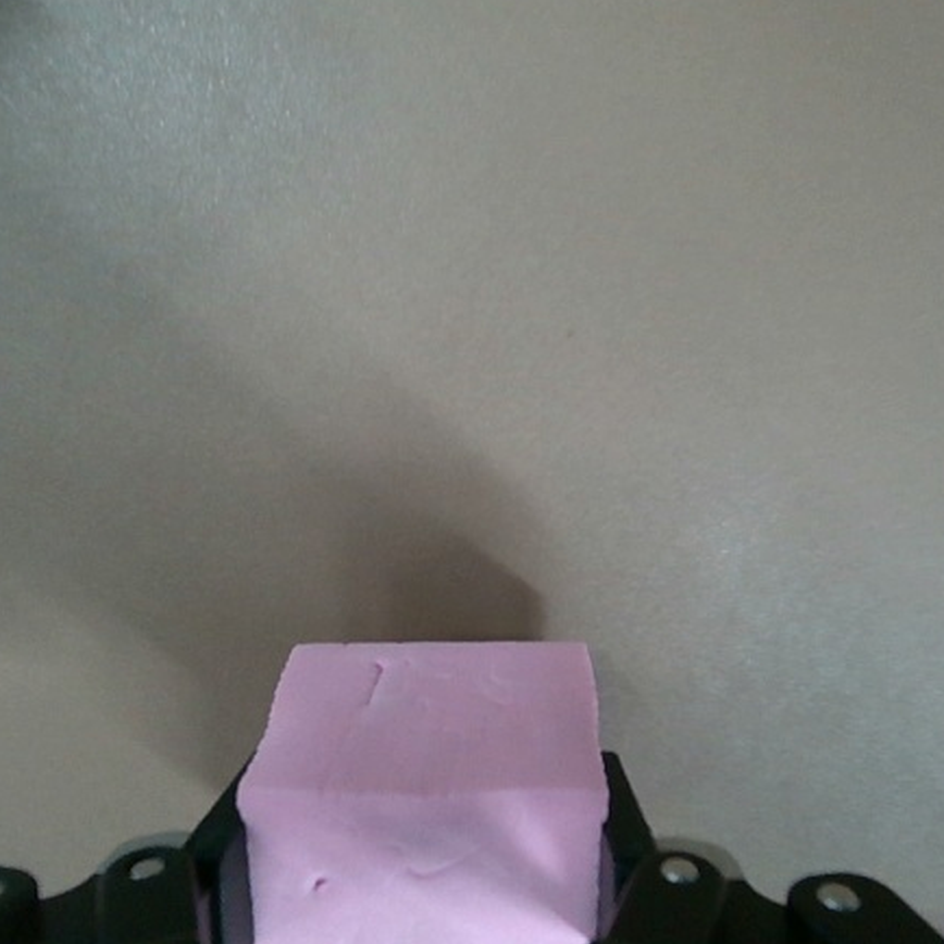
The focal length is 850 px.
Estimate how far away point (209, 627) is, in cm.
19.6
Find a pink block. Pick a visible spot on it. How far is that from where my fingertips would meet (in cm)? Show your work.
Where the fingertips would meet: pixel (434, 821), depth ≈ 16.4 cm
Pink block: pixel (425, 786), depth ≈ 12.9 cm
Forward = object depth - fingertip depth = 12.9 - 16.4 = -3.5 cm
Right of the fingertips ≈ 0.1 cm
Down from the fingertips ≈ -1.9 cm
Distance = √(forward² + right² + down²) = √((-3.5)² + 0.1² + (-1.9)²) = 4.0 cm
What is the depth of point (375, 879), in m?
0.130
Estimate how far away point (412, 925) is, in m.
0.132
